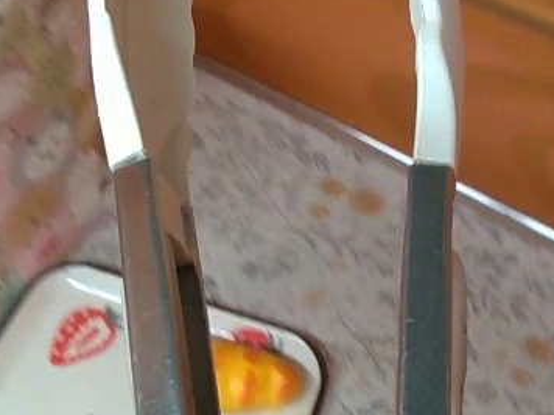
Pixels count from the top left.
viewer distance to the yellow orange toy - 0.463 meters
